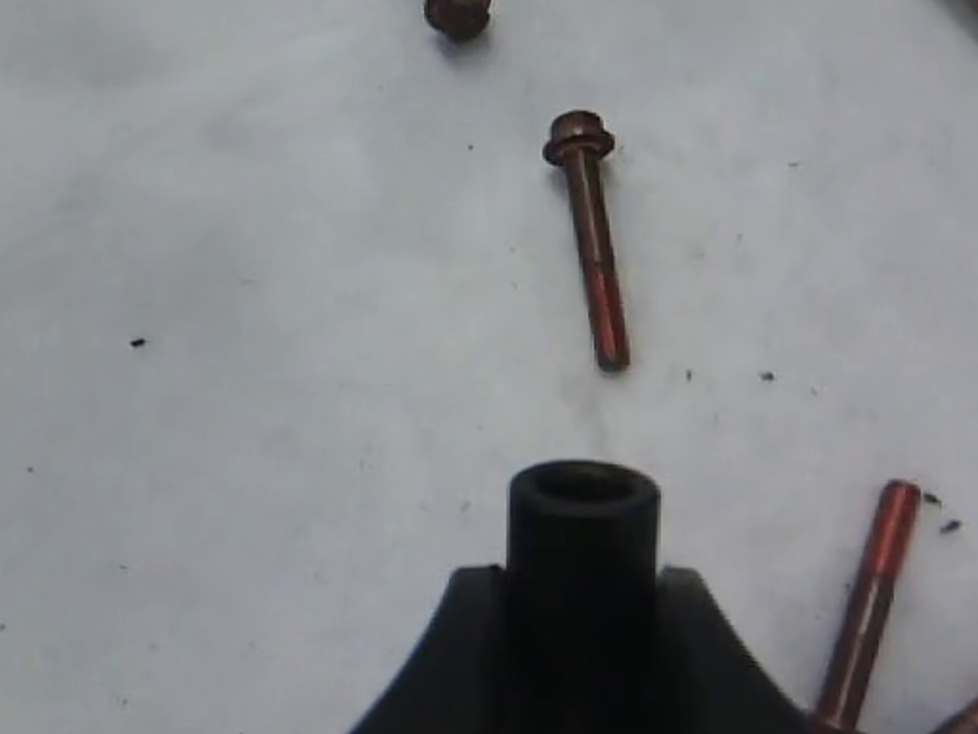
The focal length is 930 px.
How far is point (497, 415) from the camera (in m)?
0.26
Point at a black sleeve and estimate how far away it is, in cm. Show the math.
Location: (583, 561)
Edge pixels: (505, 619), (654, 625)
Span in pixels = √((654 - 505)² + (625 - 619)²) = 149 px
Actual span ≈ 1.8 cm
Depth = focal length × actual span / span in pixels = 930 × 1.8 / 149 = 11.2 cm
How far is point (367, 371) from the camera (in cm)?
25.9
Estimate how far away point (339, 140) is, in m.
0.28
